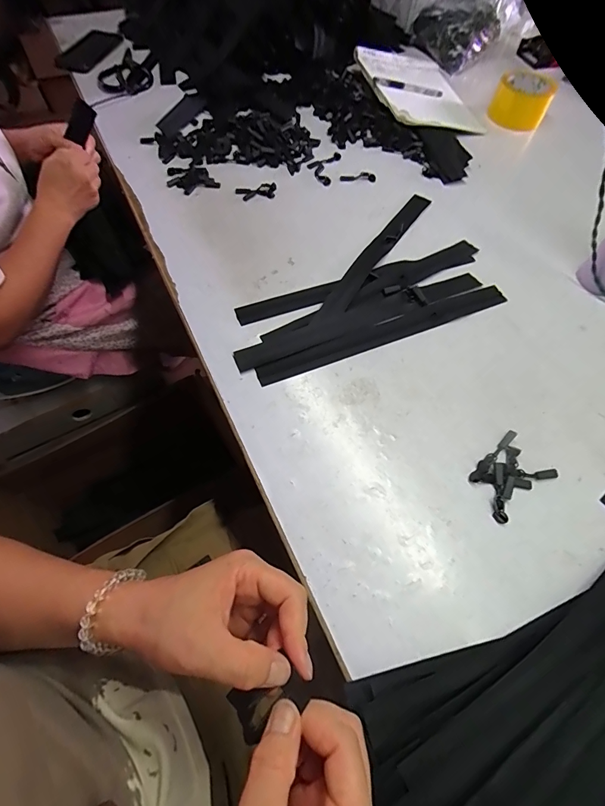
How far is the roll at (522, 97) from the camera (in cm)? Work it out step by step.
Edges: (534, 71), (507, 130)
Physical size ≈ 12.4 cm
Size in the image = sqrt((534 - 507)^2 + (130 - 71)^2) = 65 px
Focal length ≈ 380 px
Depth = focal length * physical size / size in the image = 380 * 12.4 / 65 = 72.5 cm
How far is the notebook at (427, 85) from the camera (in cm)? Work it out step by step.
Edges: (355, 49), (485, 132)
Physical size ≈ 30.9 cm
Size in the image = sqrt((485 - 355)^2 + (132 - 49)^2) = 154 px
Depth = focal length * physical size / size in the image = 380 * 30.9 / 154 = 76.2 cm
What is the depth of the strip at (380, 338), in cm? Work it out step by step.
Edges: (257, 378), (498, 291)
Physical size ≈ 33.1 cm
Size in the image = sqrt((498 - 257)^2 + (378 - 291)^2) = 256 px
Depth = focal length * physical size / size in the image = 380 * 33.1 / 256 = 49.1 cm
